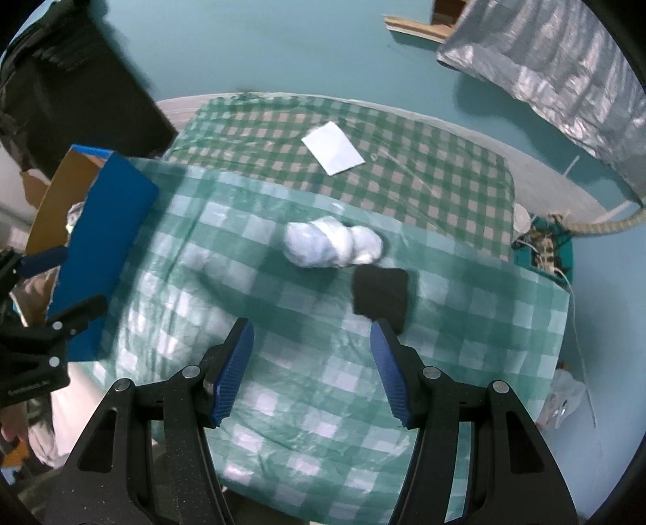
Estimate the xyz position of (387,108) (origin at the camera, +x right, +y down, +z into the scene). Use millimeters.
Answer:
(233, -473, 643)

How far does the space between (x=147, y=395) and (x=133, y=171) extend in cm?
31.2

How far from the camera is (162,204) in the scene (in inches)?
12.21

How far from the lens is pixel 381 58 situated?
476 mm

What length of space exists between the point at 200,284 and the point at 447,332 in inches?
11.09

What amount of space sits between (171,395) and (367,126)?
771 millimetres

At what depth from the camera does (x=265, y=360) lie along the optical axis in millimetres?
244

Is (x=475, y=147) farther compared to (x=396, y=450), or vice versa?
(x=475, y=147)

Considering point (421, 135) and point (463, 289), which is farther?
point (421, 135)

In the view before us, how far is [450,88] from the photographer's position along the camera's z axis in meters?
0.48

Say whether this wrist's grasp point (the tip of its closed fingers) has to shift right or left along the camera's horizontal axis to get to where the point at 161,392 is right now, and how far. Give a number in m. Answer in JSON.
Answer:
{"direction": "left", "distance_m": 0.054}

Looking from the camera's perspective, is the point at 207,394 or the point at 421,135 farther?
the point at 421,135

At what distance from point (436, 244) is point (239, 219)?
23.1cm

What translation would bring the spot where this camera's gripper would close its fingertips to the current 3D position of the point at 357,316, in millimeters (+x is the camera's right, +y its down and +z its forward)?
(44, 19, 116)

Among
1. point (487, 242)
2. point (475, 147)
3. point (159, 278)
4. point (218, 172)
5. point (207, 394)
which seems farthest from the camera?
point (475, 147)

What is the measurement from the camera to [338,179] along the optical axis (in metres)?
0.64

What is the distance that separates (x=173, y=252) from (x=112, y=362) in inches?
8.03

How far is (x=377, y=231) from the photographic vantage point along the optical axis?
0.867 feet

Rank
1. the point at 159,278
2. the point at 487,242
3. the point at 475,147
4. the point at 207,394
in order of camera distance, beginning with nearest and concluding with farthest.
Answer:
the point at 207,394 → the point at 159,278 → the point at 487,242 → the point at 475,147

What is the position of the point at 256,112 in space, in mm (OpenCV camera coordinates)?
(-195, -519, 747)

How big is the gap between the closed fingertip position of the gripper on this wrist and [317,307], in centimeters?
12.3

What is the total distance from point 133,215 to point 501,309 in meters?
0.49

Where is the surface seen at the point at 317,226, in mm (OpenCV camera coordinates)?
(5, -32, 228)

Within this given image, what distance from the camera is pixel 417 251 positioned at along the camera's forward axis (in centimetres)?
25.4

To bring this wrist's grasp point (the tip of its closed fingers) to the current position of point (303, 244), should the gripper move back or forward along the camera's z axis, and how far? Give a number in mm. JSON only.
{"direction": "forward", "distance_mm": 90}

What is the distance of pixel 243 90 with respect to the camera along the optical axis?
0.72 meters

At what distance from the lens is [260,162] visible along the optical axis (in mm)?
708
